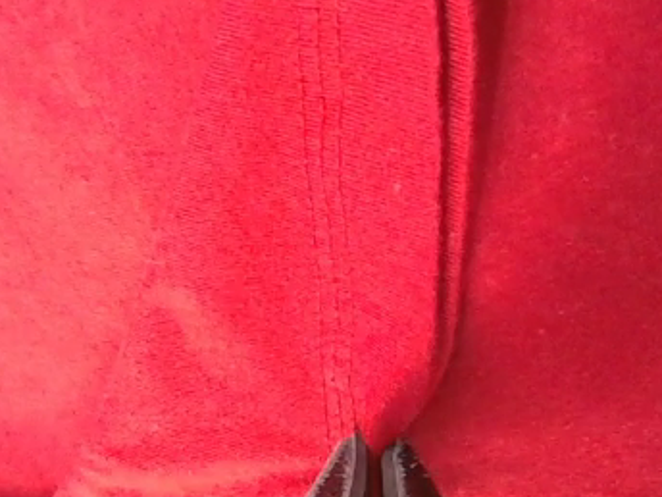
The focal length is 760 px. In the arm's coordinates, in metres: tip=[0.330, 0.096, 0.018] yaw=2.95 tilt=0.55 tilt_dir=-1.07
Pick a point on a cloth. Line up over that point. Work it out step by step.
Cloth: at (376, 393)
Going straight down, the gripper lands at: (375, 459)
Offset right in the picture ≈ 0.002 m
Offset up in the picture ≈ 0.018 m
Picture right, in the arm's axes = (cos(yaw), sin(yaw)) = (cos(2.95), sin(2.95)) = (-0.982, 0.190)
Picture up, in the arm's axes = (-sin(yaw), cos(yaw)) = (-0.190, -0.982)
Move = offset right × picture right + offset up × picture up = 0.002 × (-0.982, 0.190) + 0.018 × (-0.190, -0.982) = (-0.005, -0.017) m
Goal = tip + move = (0.330, 0.096) + (-0.005, -0.017) = (0.325, 0.079) m
Distance to move = √((-0.005)² + (-0.017)²) = 0.018 m
Lined up already (within 0.02 m)? 0.018 < 0.02, so yes
